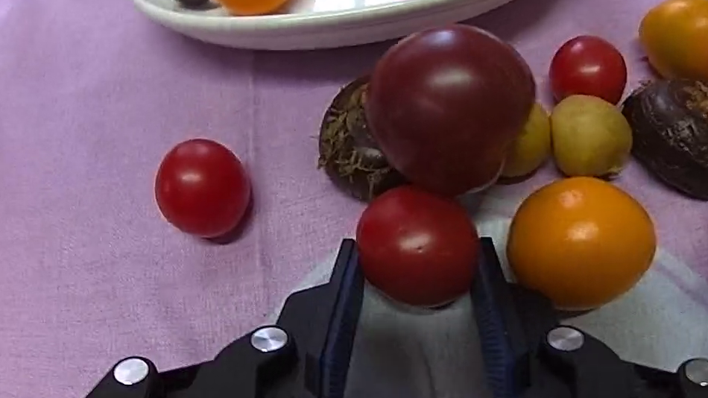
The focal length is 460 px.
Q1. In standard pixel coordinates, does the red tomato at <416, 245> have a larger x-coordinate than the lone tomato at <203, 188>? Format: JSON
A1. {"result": "yes"}

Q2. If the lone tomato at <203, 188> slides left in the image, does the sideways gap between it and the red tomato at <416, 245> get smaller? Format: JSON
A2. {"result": "no"}

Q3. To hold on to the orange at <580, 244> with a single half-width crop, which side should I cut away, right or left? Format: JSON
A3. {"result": "left"}

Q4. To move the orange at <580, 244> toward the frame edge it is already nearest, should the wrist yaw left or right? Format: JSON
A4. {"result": "left"}

